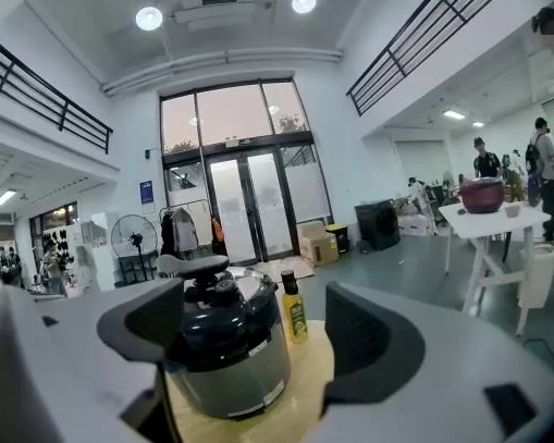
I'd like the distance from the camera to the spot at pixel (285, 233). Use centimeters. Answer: 358.4
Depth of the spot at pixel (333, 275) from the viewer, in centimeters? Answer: 236.4
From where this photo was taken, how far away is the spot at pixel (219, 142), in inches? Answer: 126.0
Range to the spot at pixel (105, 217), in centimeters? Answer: 215.6
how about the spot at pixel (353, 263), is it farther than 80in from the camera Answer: yes
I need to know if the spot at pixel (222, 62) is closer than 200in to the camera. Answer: yes
